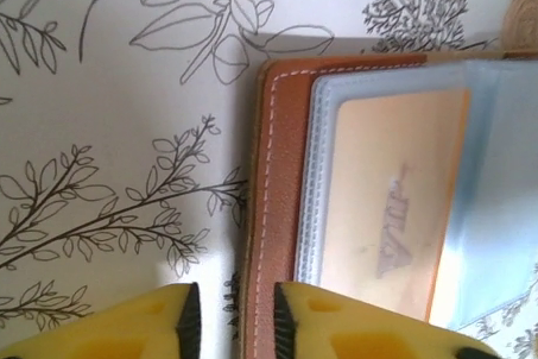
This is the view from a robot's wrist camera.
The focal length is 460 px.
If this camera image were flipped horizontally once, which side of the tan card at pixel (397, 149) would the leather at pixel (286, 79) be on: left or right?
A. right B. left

A

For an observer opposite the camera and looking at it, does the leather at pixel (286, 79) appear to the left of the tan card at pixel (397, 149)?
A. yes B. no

B

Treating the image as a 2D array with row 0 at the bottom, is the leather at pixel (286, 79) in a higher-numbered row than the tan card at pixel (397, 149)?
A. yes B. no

A

